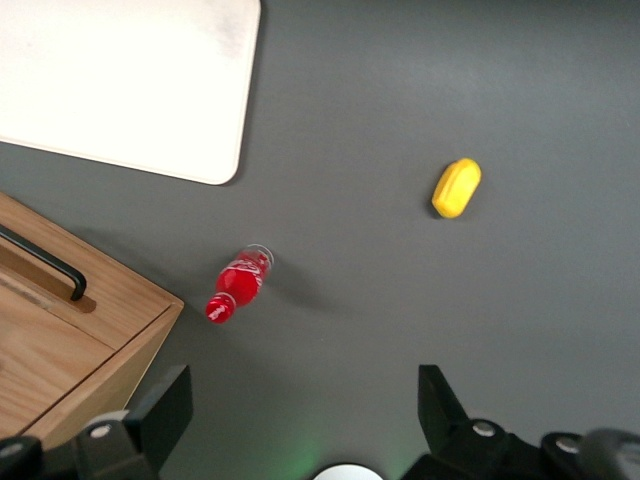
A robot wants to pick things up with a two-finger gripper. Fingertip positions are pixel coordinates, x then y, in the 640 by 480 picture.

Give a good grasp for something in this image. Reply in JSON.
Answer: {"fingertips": [[429, 177], [473, 198]]}

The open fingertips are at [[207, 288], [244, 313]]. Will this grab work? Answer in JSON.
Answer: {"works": true}

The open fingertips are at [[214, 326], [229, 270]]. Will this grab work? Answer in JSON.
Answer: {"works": true}

